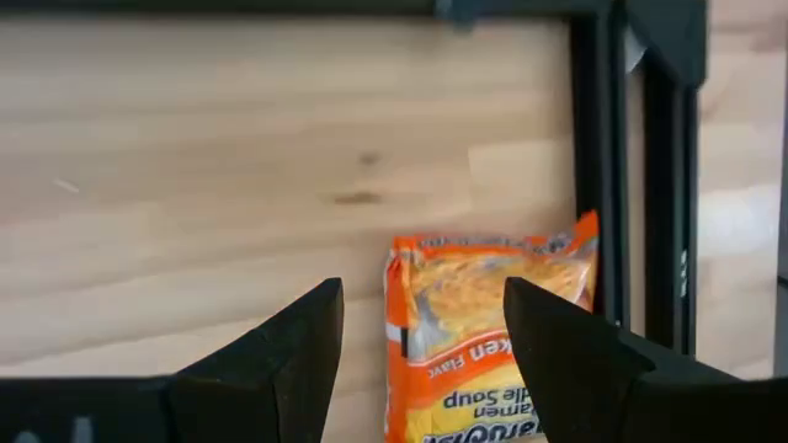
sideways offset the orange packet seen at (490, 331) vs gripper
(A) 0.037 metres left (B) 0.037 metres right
B
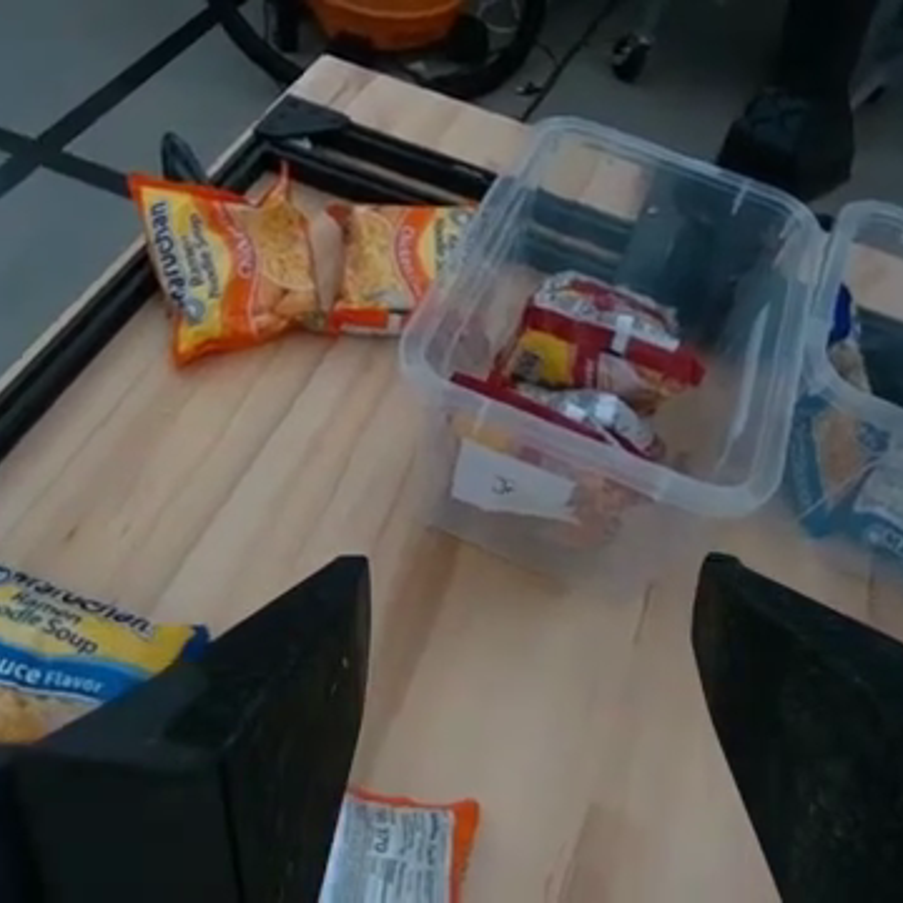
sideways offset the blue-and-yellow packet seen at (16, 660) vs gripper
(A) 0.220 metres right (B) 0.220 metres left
B
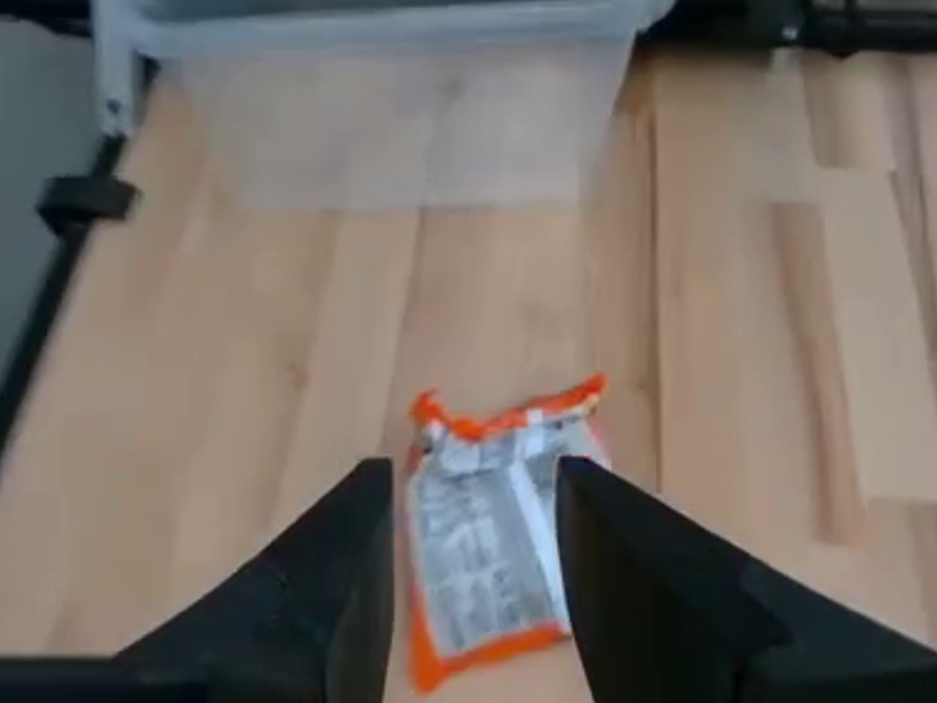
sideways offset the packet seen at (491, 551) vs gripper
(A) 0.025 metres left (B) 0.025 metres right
B
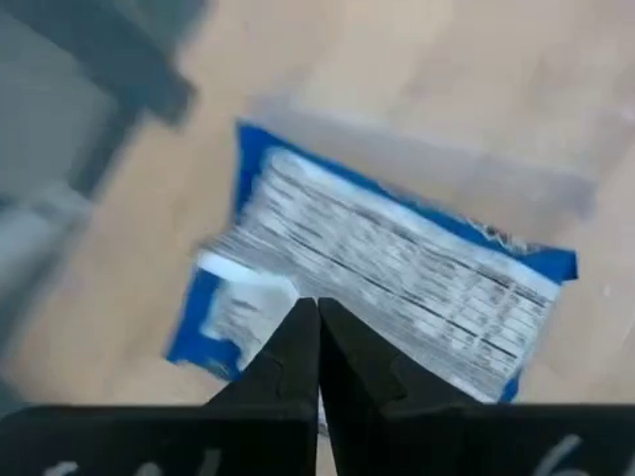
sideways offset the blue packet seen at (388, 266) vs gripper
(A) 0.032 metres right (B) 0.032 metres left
A
